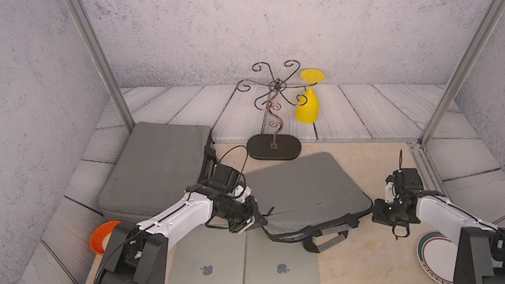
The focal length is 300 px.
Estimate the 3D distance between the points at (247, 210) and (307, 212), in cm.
22.5
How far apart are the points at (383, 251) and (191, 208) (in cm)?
63.8
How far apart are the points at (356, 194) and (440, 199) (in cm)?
40.3
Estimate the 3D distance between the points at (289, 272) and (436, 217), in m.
0.434
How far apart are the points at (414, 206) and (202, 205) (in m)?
0.474
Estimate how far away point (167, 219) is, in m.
0.544
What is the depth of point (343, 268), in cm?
89.5
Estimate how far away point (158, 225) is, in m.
0.520
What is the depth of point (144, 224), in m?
0.514
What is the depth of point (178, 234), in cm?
55.4
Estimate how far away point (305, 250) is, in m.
0.912
